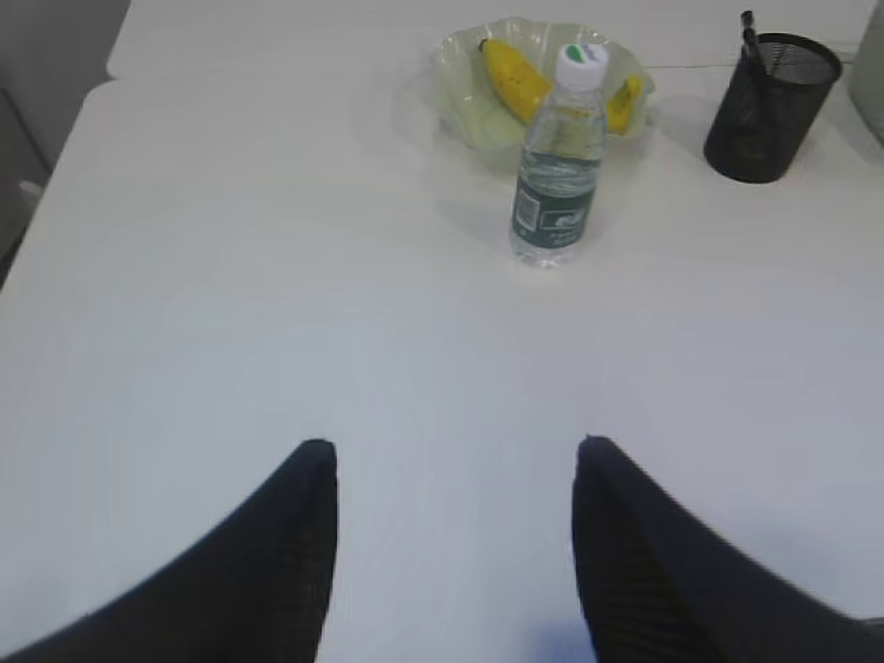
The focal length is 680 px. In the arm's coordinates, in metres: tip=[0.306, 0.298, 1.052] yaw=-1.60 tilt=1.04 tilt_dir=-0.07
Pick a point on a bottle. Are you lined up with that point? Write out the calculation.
Bottle: at (562, 151)
Going straight down, the gripper lands: below the picture
Gap right in the picture ≈ 0.090 m
Gap up in the picture ≈ 0.329 m
Picture right, in the arm's axes = (cos(yaw), sin(yaw)) = (cos(-1.60), sin(-1.60)) = (-0.029, -1.000)
Picture up, in the arm's axes = (-sin(yaw), cos(yaw)) = (1.000, -0.029)
Move = gap right × picture right + gap up × picture up = 0.090 × (-0.029, -1.000) + 0.329 × (1.000, -0.029) = (0.326, -0.100) m
Goal = tip + move = (0.306, 0.298) + (0.326, -0.100) = (0.632, 0.198) m
Length of the move = √(0.326² + (-0.100)²) = 0.341 m
Lined up (within 0.02 m)? 0.341 ≥ 0.02, so no
